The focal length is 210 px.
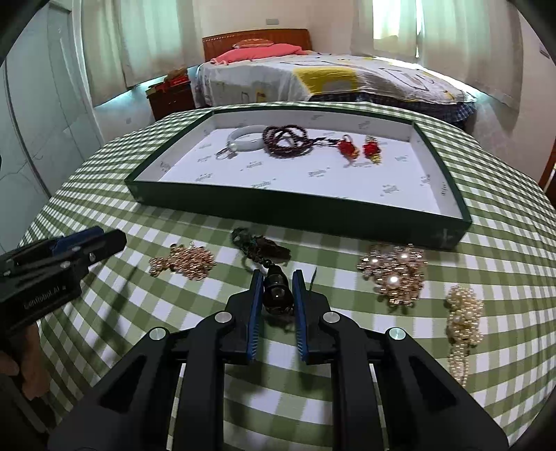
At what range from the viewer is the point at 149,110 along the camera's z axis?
1881 mm

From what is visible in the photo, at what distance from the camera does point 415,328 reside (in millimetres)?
102

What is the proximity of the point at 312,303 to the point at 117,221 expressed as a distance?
235 mm

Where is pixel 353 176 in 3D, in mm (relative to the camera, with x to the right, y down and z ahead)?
(78, -49, 209)

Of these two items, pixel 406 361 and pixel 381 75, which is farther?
pixel 381 75

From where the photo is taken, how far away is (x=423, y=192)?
184 millimetres

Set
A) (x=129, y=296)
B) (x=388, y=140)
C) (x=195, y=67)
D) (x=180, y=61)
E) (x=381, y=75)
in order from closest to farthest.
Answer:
1. (x=129, y=296)
2. (x=388, y=140)
3. (x=381, y=75)
4. (x=180, y=61)
5. (x=195, y=67)

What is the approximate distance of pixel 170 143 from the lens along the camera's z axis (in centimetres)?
25.1

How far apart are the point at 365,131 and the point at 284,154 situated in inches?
5.47

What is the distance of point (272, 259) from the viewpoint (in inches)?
5.90

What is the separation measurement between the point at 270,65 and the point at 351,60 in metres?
0.718

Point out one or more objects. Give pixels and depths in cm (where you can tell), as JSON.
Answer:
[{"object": "tray", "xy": [299, 208], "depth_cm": 15.0}, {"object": "table", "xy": [504, 264]}, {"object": "dark pendant", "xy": [275, 293], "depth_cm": 11.2}]

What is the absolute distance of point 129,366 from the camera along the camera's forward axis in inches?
1.80

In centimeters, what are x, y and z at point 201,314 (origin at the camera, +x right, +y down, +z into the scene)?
(-5.0, 5.9, 12.4)

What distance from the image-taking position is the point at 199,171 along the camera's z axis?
0.794ft

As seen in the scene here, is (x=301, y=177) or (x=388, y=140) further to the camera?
(x=388, y=140)

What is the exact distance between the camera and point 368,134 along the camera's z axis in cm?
28.0

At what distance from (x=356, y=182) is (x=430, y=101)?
969 mm
